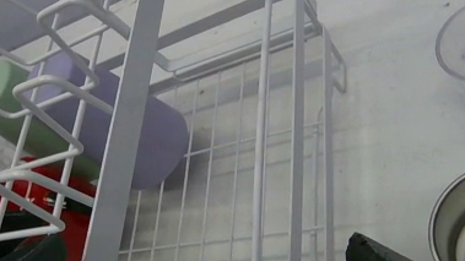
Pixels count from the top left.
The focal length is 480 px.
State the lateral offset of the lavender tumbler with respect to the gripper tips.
3.7 centimeters to the left, more or less.
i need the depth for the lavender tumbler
Roughly 42.1 centimeters from the viewpoint.
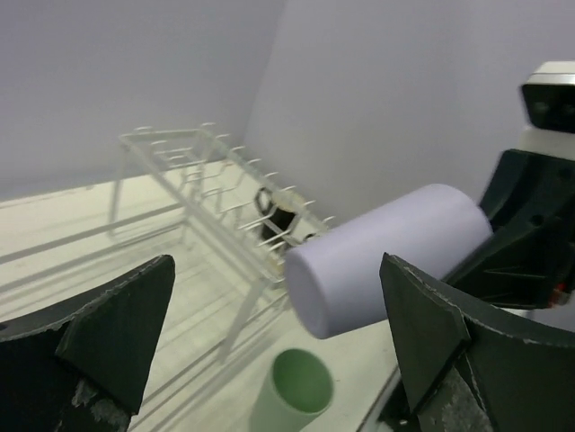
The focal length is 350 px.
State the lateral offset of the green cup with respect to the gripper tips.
1.4 centimeters to the right, more or less.
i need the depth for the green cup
Roughly 48.2 centimeters from the viewpoint.
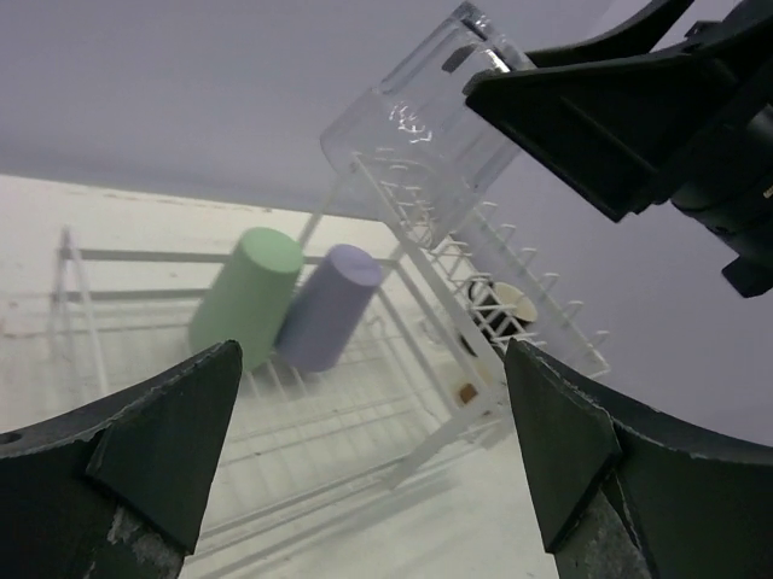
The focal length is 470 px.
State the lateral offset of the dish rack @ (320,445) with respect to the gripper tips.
7.1 centimeters to the left, more or less.
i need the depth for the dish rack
Roughly 51.4 centimeters from the viewpoint.
